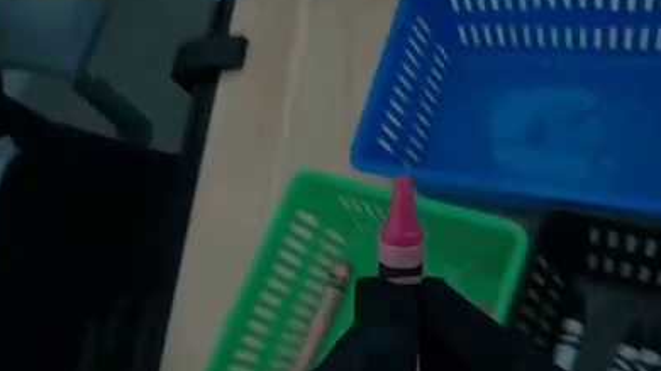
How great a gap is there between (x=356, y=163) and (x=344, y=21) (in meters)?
0.15

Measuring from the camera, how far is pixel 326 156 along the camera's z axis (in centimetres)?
32.8

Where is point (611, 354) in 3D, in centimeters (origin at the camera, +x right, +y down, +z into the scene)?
(11.7, 7.0, 21.9)

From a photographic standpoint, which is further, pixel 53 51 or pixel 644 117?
pixel 53 51

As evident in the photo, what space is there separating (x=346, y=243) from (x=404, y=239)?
19.1 centimetres

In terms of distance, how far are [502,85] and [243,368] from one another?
0.20m

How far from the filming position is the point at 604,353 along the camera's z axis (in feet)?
0.72

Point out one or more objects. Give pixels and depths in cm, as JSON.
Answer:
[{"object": "pink crayon", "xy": [399, 238], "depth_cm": 10.1}, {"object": "green basket", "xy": [304, 315], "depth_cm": 27.9}]

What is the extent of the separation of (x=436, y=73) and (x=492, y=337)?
24.1 cm

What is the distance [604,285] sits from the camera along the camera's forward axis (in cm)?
23.1

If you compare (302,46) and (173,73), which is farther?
(173,73)

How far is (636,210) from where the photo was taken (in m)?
0.19

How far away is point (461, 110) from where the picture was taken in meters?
0.30

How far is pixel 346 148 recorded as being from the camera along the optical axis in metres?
0.32

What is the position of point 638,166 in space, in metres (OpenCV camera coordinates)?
(0.143, -0.009, 0.247)

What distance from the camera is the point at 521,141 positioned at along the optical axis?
0.28m

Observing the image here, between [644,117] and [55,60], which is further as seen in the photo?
[55,60]

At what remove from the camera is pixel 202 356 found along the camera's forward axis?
30.9 cm
